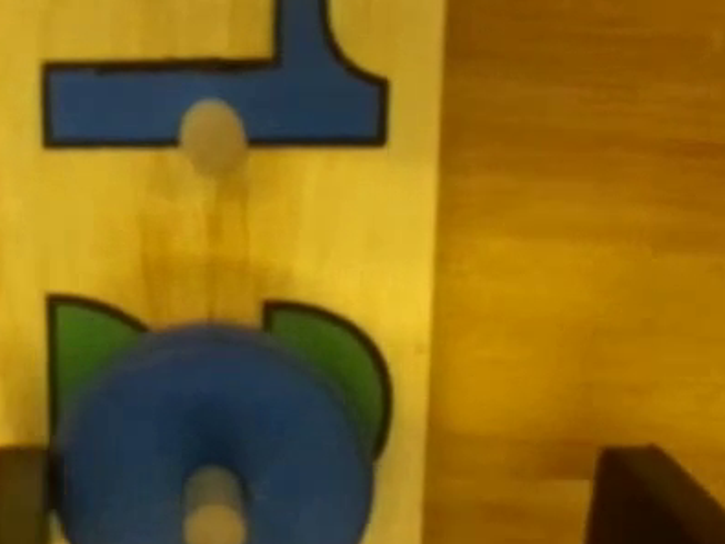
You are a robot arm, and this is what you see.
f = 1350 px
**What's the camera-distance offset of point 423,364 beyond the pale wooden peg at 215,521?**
2.5cm

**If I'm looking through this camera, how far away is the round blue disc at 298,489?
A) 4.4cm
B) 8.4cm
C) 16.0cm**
C

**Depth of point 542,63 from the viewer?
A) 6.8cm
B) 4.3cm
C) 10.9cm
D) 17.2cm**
D

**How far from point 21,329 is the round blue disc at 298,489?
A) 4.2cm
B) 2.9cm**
A

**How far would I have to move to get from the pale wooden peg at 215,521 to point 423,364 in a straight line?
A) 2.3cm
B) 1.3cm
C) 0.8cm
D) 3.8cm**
D

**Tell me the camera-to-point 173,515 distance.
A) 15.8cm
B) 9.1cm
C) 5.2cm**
A

